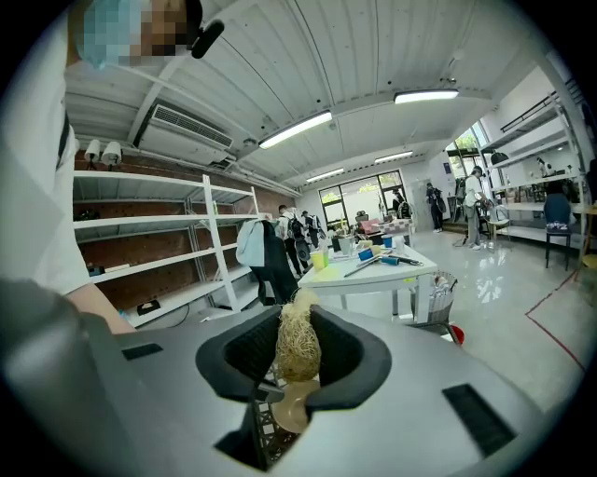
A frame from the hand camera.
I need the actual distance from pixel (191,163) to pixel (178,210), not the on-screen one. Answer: ~0.85 metres
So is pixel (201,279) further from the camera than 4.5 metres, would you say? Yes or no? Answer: no
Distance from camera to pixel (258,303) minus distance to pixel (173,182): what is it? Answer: ~0.84 metres
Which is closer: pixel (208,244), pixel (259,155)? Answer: pixel (208,244)
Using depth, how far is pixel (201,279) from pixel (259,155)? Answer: ~2.78 metres
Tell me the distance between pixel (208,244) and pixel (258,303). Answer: ~1.26 metres
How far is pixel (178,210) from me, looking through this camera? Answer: ~1.73 metres
